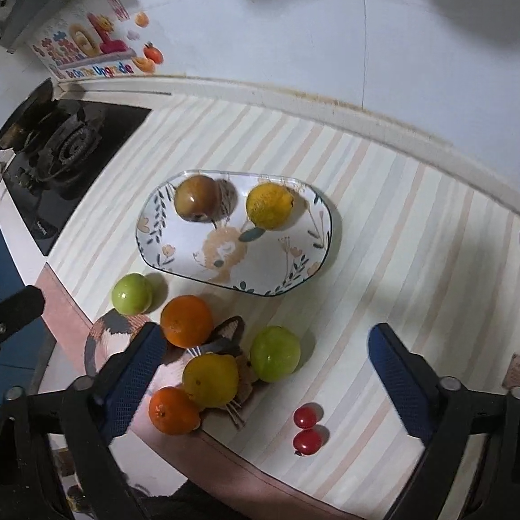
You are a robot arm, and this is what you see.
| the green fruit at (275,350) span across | 2.1 inches |
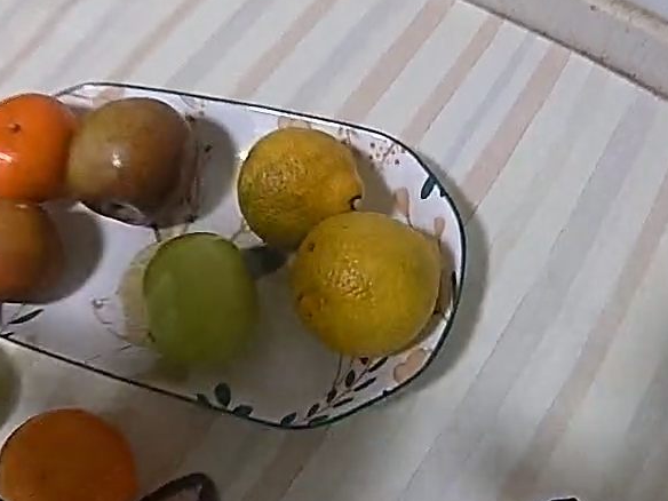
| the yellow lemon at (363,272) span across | 2.4 inches |
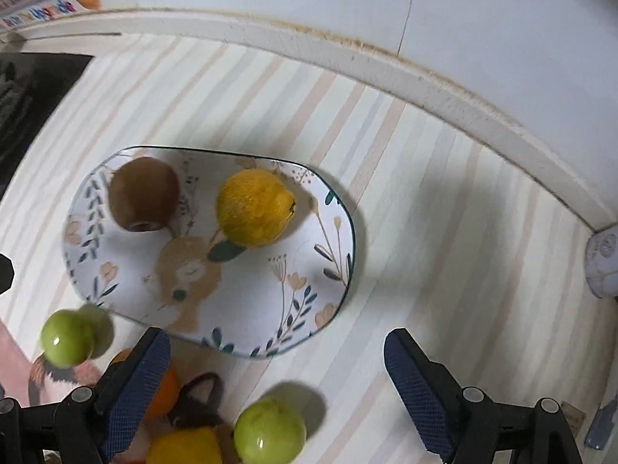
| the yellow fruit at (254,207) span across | 2.1 inches |
